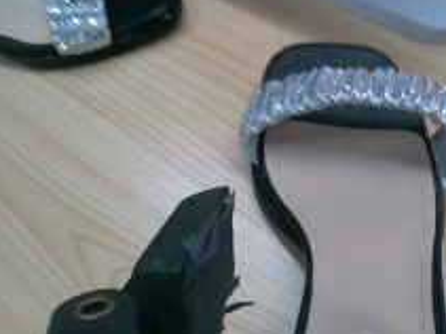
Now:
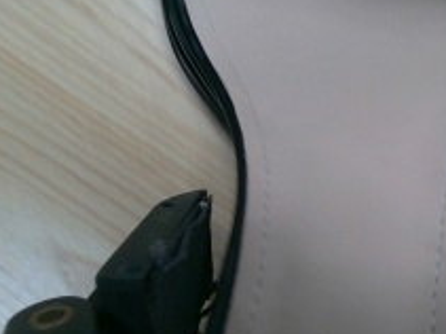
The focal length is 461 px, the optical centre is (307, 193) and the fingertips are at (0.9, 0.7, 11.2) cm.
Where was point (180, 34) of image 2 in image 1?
[267, 194]
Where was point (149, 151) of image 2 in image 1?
[243, 262]
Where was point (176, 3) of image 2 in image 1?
[264, 178]
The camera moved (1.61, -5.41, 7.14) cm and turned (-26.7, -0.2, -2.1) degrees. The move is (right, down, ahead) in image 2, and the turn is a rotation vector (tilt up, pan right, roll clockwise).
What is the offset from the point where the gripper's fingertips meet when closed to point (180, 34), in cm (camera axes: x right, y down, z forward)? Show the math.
Match in image 1: (267, 194)
Lens distortion: small
With the camera's turn undone = (267, 194) rotated by (26.7, 0.2, 2.1) degrees = (268, -39)
Disparity in x = 268 - 180 = 88 px
Pixels from centre = 268 - 307 = -39 px
Depth = (focal length × move right - pixels from centre × move ahead) / disparity = (461 × 1.61 - (-39) × 7.14) / 88 = (742.21 - (-278.46)) / 88 = 1020.67 / 88 = 11.6 cm
Right of the camera = (x - centre x) × depth / focal length = (180 - 307) × 11.6 / 461 = -3.2 cm
Down from the camera = (y - centre y) × depth / focal length = (34 - 193) × 11.6 / 461 = -4.0 cm
Offset = (right, down, depth) - fingertips = (-3.2, -4.0, 11.6) - (0.9, 0.7, 11.2) = (-4.1, -4.7, 0.4) cm
Would closing now pinch that exact spot? no
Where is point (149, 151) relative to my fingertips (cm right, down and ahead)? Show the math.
Match in image 1: (243, 262)
Lens distortion: small
With the camera's turn undone = (243, 262) rotated by (26.7, 0.2, 2.1) degrees = (244, 39)
Disparity in y = 39 - 151 = -112 px
Pixels from centre = 39 - 193 = -154 px
Depth = (focal length × move down - pixels from centre × move ahead) / disparity = (461 × (-5.41) - (-154) × 7.14) / (-112) = (-2494.01 - (-1099.56)) / (-112) = -1394.45 / (-112) = 12.5 cm
Right of the camera = (x - centre x) × depth / focal length = (149 - 307) × 12.5 / 461 = -4.3 cm
Down from the camera = (y - centre y) × depth / focal length = (151 - 193) × 12.5 / 461 = -1.1 cm
Offset = (right, down, depth) - fingertips = (-4.3, -1.1, 12.5) - (0.9, 0.7, 11.2) = (-5.2, -1.8, 1.3) cm
Would closing now pinch that exact spot? no
